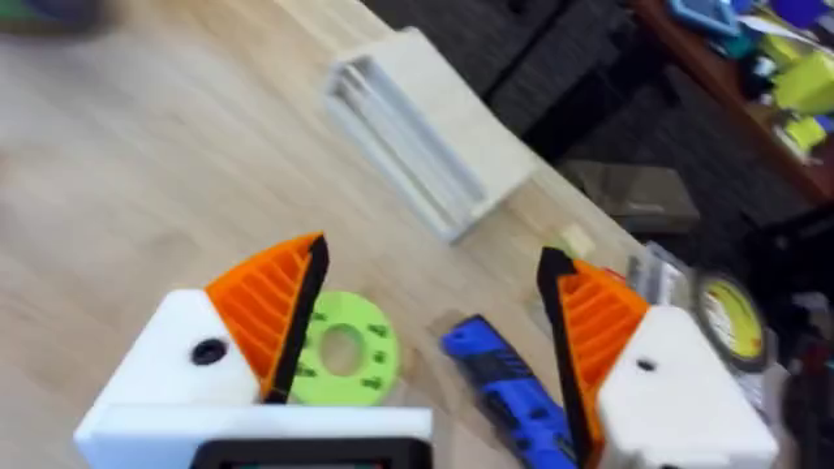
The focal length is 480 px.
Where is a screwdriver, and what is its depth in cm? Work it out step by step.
Location: (512, 388)
Endpoints: (488, 415), (539, 381)
Size in the image = √((539 - 488)² + (415 - 381)²) = 61 px
Actual size ≈ 5.0 cm
Depth = focal length × actual size / size in the image = 480 × 5.0 / 61 = 39.3 cm
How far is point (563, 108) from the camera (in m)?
1.494
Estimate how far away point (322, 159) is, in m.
0.426
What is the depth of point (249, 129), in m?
0.407
